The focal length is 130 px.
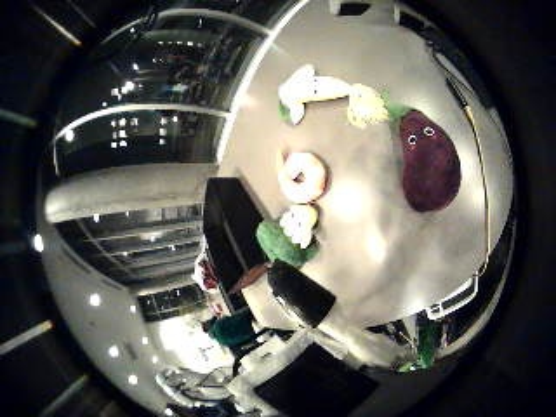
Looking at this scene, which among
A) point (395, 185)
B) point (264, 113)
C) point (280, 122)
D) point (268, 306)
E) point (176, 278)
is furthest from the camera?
point (176, 278)

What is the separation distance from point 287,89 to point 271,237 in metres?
0.359

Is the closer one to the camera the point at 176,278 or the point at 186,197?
the point at 186,197

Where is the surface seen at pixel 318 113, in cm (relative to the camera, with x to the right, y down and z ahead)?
(10.2, -21.7, 26.0)

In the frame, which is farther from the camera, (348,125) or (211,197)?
(211,197)

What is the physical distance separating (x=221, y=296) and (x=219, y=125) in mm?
2370

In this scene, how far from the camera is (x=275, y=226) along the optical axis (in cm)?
31.3

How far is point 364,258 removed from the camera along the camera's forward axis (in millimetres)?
219

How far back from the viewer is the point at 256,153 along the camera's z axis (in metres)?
0.464

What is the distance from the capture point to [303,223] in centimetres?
27.5

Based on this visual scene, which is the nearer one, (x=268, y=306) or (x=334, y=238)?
(x=334, y=238)

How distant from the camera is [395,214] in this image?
174 mm

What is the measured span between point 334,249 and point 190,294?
7824 millimetres

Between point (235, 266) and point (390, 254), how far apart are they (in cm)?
65.7

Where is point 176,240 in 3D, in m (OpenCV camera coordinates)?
(-3.050, 1.072, 3.360)

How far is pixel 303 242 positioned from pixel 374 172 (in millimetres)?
194

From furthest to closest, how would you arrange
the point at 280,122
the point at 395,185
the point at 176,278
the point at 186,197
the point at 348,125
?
1. the point at 176,278
2. the point at 186,197
3. the point at 280,122
4. the point at 348,125
5. the point at 395,185

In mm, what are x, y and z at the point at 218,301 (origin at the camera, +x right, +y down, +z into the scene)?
(-917, 1528, 1693)

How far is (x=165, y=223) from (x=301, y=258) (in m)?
3.702

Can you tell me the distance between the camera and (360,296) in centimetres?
21.9

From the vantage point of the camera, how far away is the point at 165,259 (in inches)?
145.53

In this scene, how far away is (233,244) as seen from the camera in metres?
0.703

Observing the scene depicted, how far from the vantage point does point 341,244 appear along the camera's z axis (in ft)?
0.844
